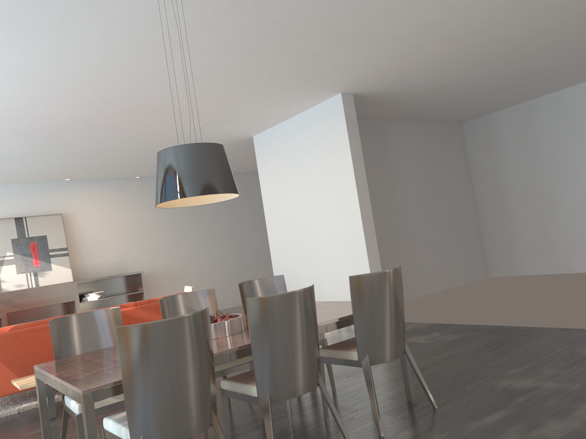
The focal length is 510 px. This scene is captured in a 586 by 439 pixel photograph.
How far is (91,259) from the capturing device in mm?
10137

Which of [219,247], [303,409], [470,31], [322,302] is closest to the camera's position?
[303,409]

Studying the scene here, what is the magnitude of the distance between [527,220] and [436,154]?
2060mm

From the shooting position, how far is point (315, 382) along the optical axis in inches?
114

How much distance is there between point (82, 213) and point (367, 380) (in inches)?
334

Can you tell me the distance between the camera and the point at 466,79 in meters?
7.15

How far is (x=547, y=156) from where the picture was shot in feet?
29.4

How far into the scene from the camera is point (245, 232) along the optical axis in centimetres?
1235

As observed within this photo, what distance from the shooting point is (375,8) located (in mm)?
4440

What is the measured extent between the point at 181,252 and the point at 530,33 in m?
8.15

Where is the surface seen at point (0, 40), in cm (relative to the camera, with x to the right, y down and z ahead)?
(-230, -137, 398)

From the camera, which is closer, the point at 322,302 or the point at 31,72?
the point at 322,302

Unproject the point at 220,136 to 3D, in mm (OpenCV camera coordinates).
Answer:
(-1184, -1280, 8303)

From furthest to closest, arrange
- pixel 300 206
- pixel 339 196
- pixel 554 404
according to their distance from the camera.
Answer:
pixel 300 206 > pixel 339 196 > pixel 554 404

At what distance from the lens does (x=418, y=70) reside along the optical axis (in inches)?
252

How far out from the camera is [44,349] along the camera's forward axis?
16.8 feet

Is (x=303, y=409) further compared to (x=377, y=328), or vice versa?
(x=303, y=409)

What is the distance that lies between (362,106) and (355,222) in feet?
6.50

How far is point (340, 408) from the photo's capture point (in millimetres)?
3652

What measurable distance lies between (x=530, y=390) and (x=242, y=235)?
9342mm

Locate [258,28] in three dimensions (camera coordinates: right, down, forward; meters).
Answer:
(-0.30, -1.65, 4.48)

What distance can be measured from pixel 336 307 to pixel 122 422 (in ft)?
5.72

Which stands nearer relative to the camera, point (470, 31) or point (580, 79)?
point (470, 31)
